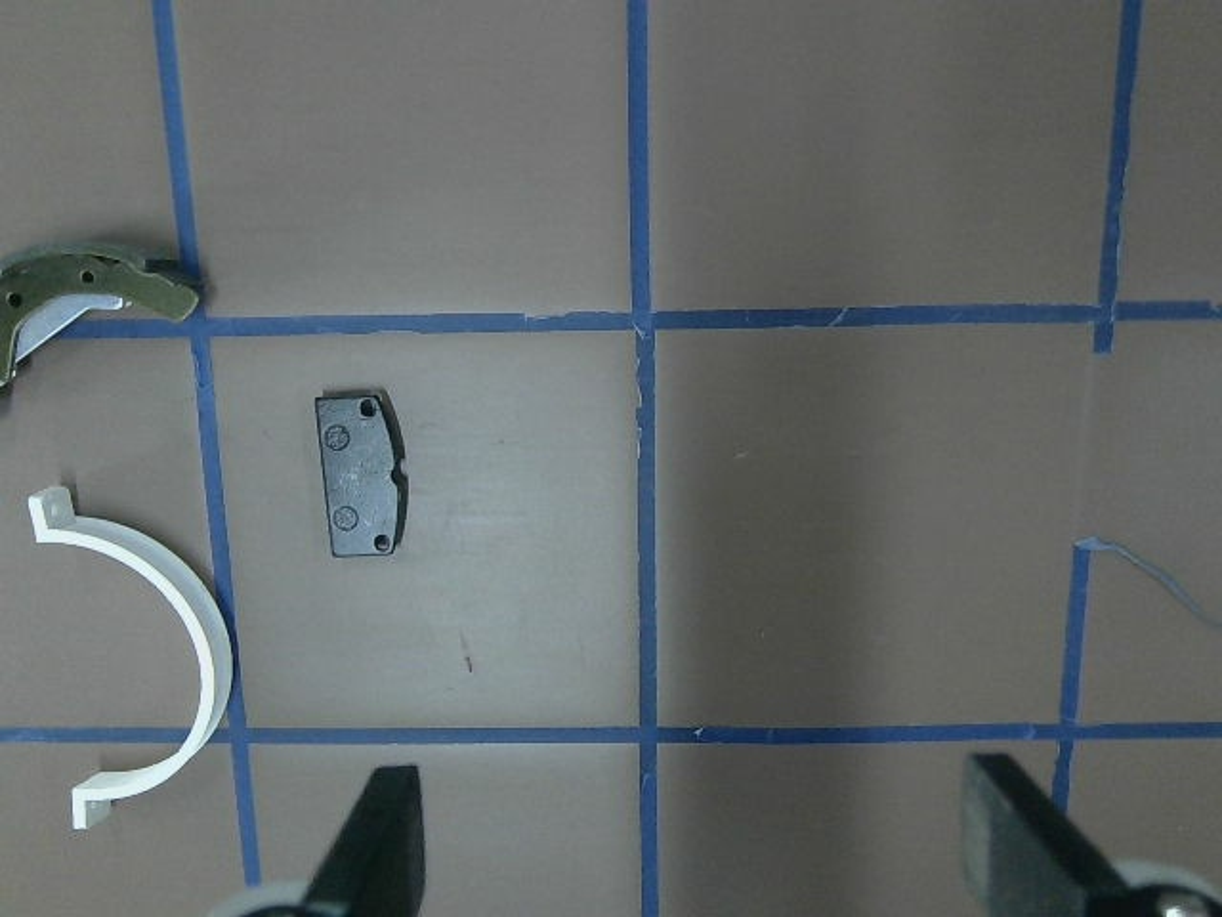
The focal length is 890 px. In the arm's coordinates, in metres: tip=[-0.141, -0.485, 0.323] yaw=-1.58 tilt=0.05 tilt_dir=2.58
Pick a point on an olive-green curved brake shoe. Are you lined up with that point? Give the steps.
Olive-green curved brake shoe: at (52, 285)
Spot straight below the gripper: (660, 471)
Offset right in the picture ≈ -0.310 m
Offset up in the picture ≈ 0.106 m
Picture right, in the arm's axes = (cos(yaw), sin(yaw)) = (cos(-1.58), sin(-1.58)) = (-0.009, -1.000)
Picture up, in the arm's axes = (-sin(yaw), cos(yaw)) = (1.000, -0.009)
Move = offset right × picture right + offset up × picture up = -0.310 × (-0.009, -1.000) + 0.106 × (1.000, -0.009) = (0.109, 0.309) m
Goal = tip + move = (-0.141, -0.485) + (0.109, 0.309) = (-0.032, -0.176) m
Distance to move = √(0.109² + 0.309²) = 0.328 m
Lined up (within 0.02 m)? 0.328 ≥ 0.02, so no
